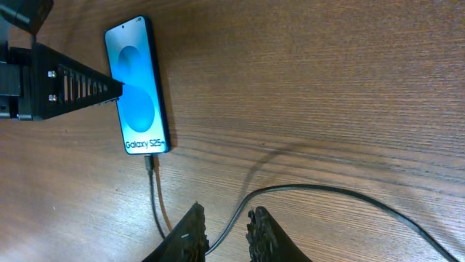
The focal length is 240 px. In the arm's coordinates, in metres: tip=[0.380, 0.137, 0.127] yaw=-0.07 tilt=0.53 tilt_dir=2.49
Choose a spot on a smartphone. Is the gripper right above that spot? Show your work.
Smartphone: pixel (129, 42)
Going straight down, the gripper lands at: (296, 149)
Error right in the picture ~ -0.195 m
Error up in the picture ~ 0.110 m
Picture right, in the arm's axes = (cos(yaw), sin(yaw)) = (cos(-0.07), sin(-0.07)) = (0.998, -0.070)
Picture up, in the arm's axes = (-sin(yaw), cos(yaw)) = (0.070, 0.998)
Move = error right * picture right + error up * picture up = -0.195 * (0.998, -0.070) + 0.110 * (0.070, 0.998) = (-0.187, 0.123) m
New position = tip + move = (0.380, 0.137) + (-0.187, 0.123) = (0.193, 0.260) m
Distance to move = sqrt((-0.187)**2 + 0.123**2) = 0.224 m
Lined up (within 0.02 m)? 0.224 >= 0.02, so no
